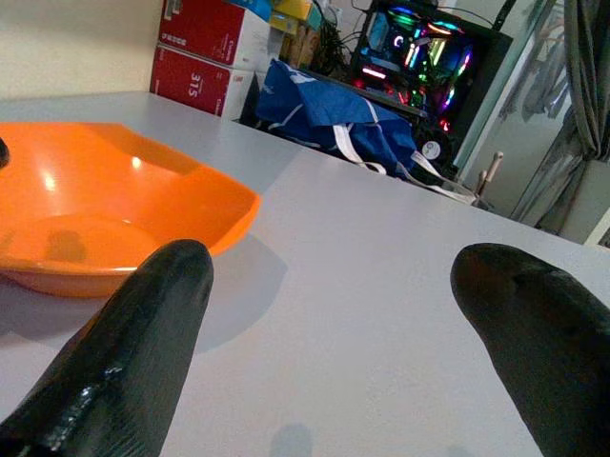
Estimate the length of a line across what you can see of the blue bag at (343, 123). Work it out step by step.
Physical span ≈ 37.4 cm
Opposite edges: (261, 90), (413, 152)
Apparent span = sqrt((413 - 261)^2 + (152 - 90)^2) = 164 px
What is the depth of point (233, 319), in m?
0.229
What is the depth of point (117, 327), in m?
0.062
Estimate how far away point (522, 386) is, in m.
0.079
